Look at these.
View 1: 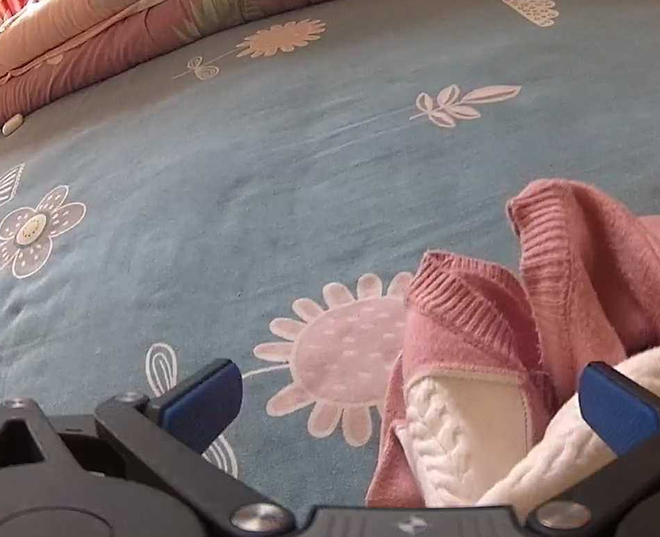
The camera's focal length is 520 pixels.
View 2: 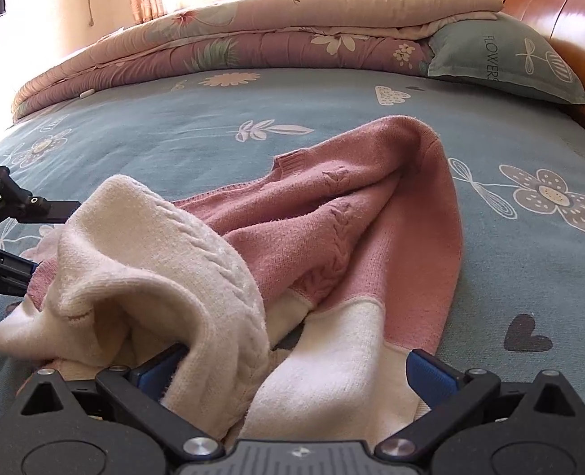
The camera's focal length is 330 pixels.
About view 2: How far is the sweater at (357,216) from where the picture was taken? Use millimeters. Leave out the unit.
247
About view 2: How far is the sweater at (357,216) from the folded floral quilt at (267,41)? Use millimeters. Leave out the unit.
799
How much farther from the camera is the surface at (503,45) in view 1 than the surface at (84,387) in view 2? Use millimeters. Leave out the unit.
523
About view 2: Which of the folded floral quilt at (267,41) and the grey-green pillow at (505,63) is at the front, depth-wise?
grey-green pillow
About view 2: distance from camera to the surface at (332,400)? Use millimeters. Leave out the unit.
129
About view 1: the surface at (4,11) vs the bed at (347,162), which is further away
surface at (4,11)
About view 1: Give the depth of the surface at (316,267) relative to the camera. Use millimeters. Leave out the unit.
424
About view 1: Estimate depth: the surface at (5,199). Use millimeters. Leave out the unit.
679
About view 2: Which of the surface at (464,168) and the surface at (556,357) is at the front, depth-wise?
surface at (556,357)
